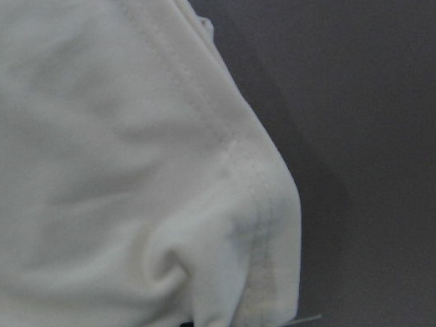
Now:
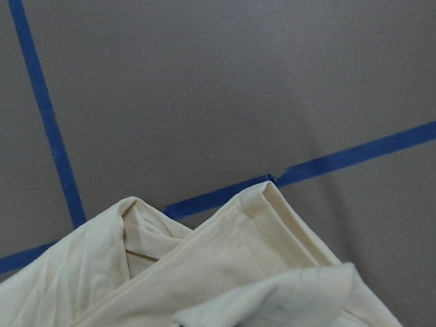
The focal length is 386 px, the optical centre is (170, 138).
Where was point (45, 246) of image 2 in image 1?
out of view
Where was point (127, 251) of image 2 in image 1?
out of view
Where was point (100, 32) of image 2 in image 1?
out of view
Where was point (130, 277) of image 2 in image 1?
out of view
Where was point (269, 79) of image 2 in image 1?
out of view
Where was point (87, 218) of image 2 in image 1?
out of view
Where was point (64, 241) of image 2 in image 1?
out of view
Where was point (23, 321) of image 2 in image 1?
out of view
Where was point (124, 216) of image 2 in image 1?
out of view
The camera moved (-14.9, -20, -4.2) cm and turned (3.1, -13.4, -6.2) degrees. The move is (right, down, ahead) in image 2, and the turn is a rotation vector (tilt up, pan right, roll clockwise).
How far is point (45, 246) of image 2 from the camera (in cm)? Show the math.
Same point in image 1: out of view, so can't triangulate
Depth by eye ≈ 25.7 cm
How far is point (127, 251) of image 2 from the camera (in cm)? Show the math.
Same point in image 1: out of view, so can't triangulate
Depth by eye ≈ 23.6 cm
